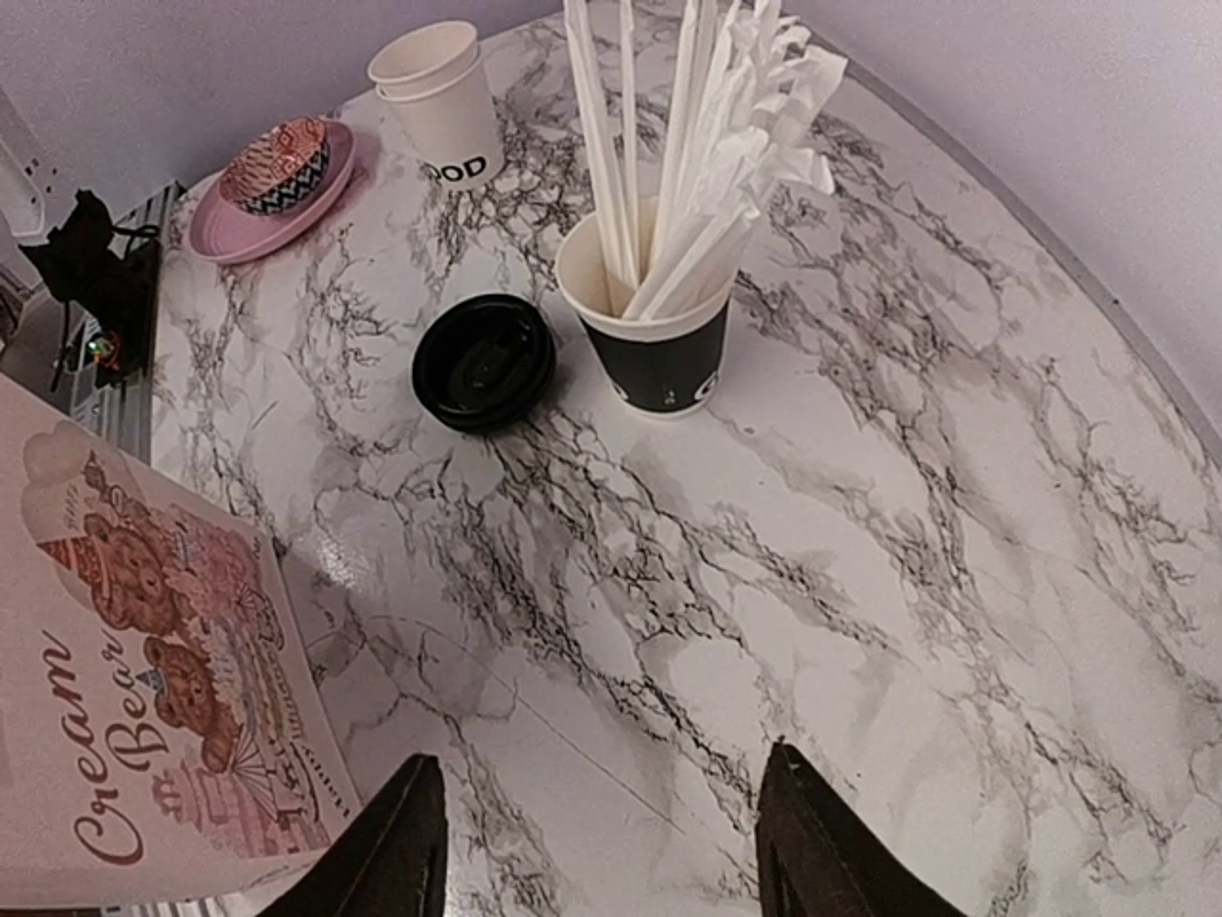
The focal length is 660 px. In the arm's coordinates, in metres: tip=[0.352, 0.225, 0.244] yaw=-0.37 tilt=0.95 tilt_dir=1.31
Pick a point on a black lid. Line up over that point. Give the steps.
Black lid: pixel (485, 358)
Where the gripper would land: (672, 778)
Error right in the picture ≈ -0.103 m
Error up in the picture ≈ 0.251 m
Picture right, in the arm's axes = (cos(yaw), sin(yaw)) = (cos(-0.37), sin(-0.37)) = (0.932, -0.362)
Picture up, in the arm's axes = (-sin(yaw), cos(yaw)) = (0.362, 0.932)
Move = error right · picture right + error up · picture up = -0.103 · (0.932, -0.362) + 0.251 · (0.362, 0.932) = (-0.005, 0.271) m
Target = tip + move = (0.352, 0.225) + (-0.005, 0.271) = (0.347, 0.496) m
Distance to move = √((-0.005)² + 0.271²) = 0.271 m
Lined up already (within 0.02 m)? 0.271 ≥ 0.02, so no
